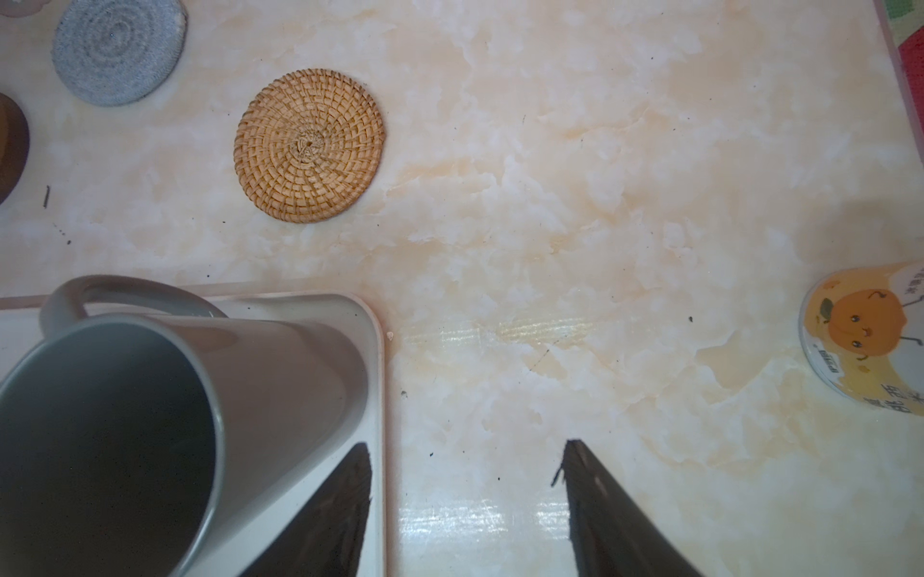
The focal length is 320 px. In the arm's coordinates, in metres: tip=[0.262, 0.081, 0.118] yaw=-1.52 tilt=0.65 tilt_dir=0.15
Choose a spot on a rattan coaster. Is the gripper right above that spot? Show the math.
Rattan coaster: pixel (309, 141)
Spot straight below the gripper: (476, 394)
Error right in the picture: about -0.115 m
Error up in the picture: about 0.161 m
Picture right, in the arm's axes = (cos(yaw), sin(yaw)) = (cos(-1.52), sin(-1.52)) = (0.051, -0.999)
Picture up, in the arm's axes = (-sin(yaw), cos(yaw)) = (0.999, 0.051)
Move = error right * picture right + error up * picture up = -0.115 * (0.051, -0.999) + 0.161 * (0.999, 0.051) = (0.155, 0.123) m
Target = tip + move = (0.262, 0.081) + (0.155, 0.123) = (0.417, 0.204) m
Length of the move = sqrt(0.155^2 + 0.123^2) = 0.198 m
Lined up (within 0.02 m)? 0.198 >= 0.02, so no
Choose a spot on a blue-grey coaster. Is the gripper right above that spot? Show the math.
Blue-grey coaster: pixel (117, 49)
Spot straight below the gripper: (476, 394)
Error right in the picture: about -0.272 m
Error up in the picture: about 0.237 m
Picture right, in the arm's axes = (cos(yaw), sin(yaw)) = (cos(-1.52), sin(-1.52)) = (0.051, -0.999)
Picture up, in the arm's axes = (-sin(yaw), cos(yaw)) = (0.999, 0.051)
Move = error right * picture right + error up * picture up = -0.272 * (0.051, -0.999) + 0.237 * (0.999, 0.051) = (0.223, 0.284) m
Target = tip + move = (0.262, 0.081) + (0.223, 0.284) = (0.485, 0.365) m
Length of the move = sqrt(0.223^2 + 0.284^2) = 0.361 m
Lined up (within 0.02 m)? 0.361 >= 0.02, so no
